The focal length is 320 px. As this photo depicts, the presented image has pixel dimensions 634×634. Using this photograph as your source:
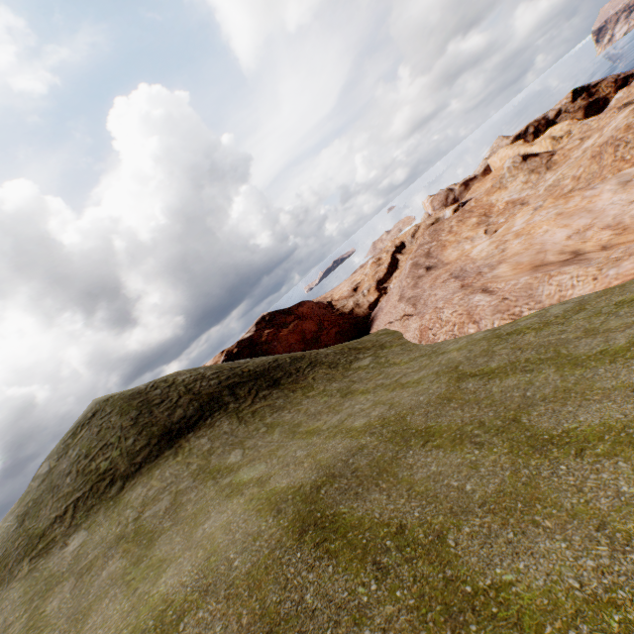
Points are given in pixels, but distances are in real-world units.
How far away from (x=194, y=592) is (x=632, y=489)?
22.5 feet

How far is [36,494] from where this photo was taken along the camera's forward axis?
16.4m

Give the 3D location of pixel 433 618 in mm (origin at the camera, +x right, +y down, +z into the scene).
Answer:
(1358, 3520, 3699)

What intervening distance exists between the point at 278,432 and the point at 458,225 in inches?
1267

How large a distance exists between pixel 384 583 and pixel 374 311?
37544 millimetres

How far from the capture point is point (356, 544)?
5180 mm

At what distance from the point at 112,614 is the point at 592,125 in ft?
179

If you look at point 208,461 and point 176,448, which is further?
point 176,448

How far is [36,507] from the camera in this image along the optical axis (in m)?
15.5

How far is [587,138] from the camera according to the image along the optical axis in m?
31.2

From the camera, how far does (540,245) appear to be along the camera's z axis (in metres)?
17.5

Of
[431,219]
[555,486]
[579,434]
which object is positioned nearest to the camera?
[555,486]

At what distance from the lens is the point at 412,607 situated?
12.8 ft

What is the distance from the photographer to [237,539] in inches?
263

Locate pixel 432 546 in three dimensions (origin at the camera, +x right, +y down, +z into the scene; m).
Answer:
(1.69, 3.35, 4.63)

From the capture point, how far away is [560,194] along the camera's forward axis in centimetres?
2359

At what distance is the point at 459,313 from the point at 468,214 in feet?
86.0

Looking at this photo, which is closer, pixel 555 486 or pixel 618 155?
pixel 555 486

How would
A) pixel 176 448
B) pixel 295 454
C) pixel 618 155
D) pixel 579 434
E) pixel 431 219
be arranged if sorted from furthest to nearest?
pixel 431 219 → pixel 618 155 → pixel 176 448 → pixel 295 454 → pixel 579 434

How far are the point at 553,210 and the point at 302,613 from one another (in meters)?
24.2

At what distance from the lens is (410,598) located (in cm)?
402

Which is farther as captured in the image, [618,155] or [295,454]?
[618,155]

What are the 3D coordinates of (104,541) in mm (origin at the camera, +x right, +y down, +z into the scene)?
(-7881, 8322, 11758)
